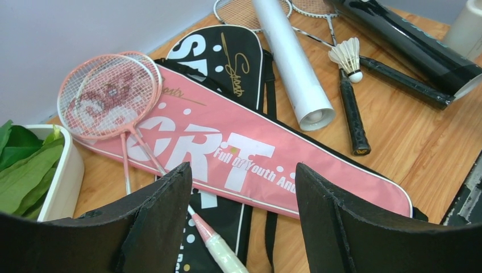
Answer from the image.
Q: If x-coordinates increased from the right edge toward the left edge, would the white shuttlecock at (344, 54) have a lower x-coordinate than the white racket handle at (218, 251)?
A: yes
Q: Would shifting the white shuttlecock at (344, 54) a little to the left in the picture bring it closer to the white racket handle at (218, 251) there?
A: yes
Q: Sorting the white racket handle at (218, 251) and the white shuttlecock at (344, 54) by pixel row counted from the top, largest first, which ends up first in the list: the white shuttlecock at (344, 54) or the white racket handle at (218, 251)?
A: the white racket handle
